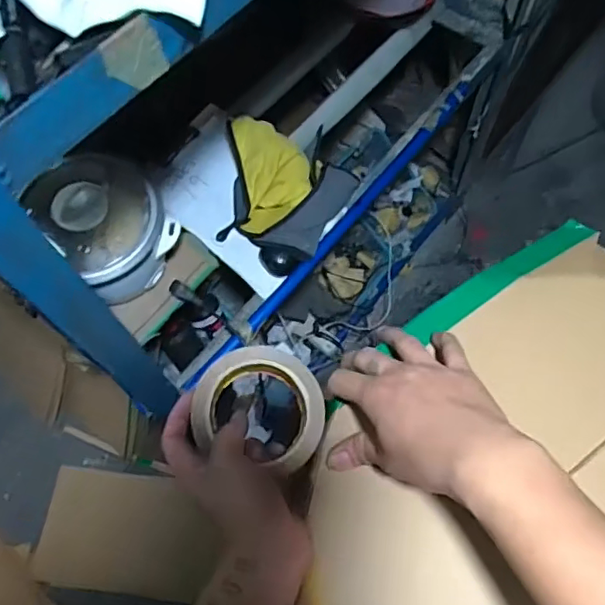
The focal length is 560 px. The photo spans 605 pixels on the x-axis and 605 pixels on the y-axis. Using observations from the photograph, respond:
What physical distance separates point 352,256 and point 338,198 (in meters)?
0.579

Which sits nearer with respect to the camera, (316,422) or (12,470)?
(316,422)

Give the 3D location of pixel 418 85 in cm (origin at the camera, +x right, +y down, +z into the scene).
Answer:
(38.9, -72.8, 189.2)

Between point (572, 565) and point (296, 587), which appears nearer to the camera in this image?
point (572, 565)

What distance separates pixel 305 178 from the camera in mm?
955

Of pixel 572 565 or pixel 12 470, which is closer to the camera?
pixel 572 565

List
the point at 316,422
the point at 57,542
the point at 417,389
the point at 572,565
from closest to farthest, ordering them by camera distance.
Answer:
the point at 572,565 → the point at 417,389 → the point at 316,422 → the point at 57,542

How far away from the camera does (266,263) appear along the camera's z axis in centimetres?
95.6

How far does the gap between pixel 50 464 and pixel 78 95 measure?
55.28 inches

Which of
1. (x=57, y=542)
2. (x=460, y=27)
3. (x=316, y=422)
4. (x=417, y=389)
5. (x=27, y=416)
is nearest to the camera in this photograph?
(x=417, y=389)

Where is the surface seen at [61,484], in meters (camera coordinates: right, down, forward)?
(-0.633, 0.478, 1.482)

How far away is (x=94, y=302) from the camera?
53.8cm

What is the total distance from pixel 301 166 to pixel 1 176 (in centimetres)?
63.9

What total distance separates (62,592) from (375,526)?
124.3cm

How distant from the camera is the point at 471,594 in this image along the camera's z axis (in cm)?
39.6

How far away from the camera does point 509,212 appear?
1815 mm

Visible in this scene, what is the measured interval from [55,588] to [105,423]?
0.412m

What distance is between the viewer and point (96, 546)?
54.87 inches

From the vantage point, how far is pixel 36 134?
361 millimetres

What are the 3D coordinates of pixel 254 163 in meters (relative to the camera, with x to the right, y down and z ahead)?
(-0.081, -0.232, 0.940)

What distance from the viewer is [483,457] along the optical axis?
0.321m

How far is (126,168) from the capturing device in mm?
874

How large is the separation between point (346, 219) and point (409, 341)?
0.570m
